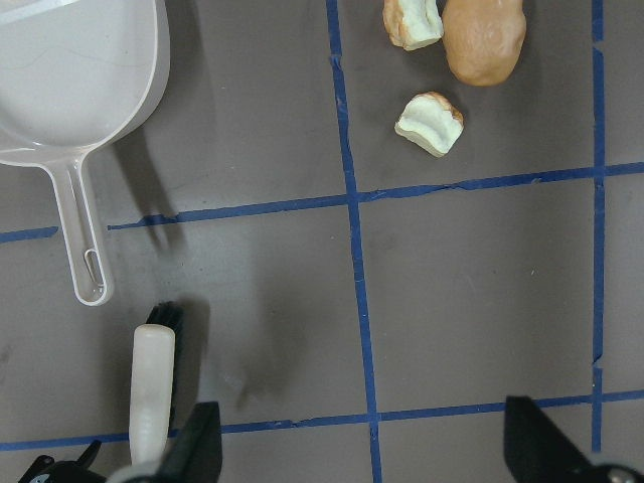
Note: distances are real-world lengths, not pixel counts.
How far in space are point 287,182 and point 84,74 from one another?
218 mm

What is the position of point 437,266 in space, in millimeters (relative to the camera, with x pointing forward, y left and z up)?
(469, -113, -25)

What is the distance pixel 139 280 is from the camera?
48.6 cm

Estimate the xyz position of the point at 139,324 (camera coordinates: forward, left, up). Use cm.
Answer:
(49.5, 19.5, -8.8)

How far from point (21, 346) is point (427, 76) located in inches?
19.93

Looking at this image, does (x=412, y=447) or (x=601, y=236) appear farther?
(x=412, y=447)

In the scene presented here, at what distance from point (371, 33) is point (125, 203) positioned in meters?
0.29

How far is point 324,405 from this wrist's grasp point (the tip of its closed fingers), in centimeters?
36.4

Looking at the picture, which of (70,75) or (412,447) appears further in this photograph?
(412,447)

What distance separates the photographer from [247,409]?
50.9 centimetres

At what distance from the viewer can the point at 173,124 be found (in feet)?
1.48

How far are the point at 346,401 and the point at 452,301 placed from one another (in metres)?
0.16

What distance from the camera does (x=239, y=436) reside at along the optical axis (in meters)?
0.52

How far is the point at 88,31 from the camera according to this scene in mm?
435

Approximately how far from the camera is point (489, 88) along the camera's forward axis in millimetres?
434

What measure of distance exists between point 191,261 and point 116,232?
0.08m

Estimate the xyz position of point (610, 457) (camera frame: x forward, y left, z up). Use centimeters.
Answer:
(49.8, -30.7, -23.2)

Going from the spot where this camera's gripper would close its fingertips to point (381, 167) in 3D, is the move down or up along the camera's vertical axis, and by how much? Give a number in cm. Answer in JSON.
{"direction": "up", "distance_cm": 12.9}

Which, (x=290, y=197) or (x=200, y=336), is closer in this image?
(x=290, y=197)

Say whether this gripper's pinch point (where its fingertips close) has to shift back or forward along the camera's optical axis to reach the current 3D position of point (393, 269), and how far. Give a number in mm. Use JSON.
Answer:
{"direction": "forward", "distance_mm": 311}

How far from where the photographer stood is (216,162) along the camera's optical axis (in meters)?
0.46

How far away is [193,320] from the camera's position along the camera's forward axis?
49.1 centimetres

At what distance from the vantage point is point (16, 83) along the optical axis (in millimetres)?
447

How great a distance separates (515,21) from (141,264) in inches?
16.20

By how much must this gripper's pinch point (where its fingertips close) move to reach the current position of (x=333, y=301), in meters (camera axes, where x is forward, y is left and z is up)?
(0.321, 0.002, -0.004)
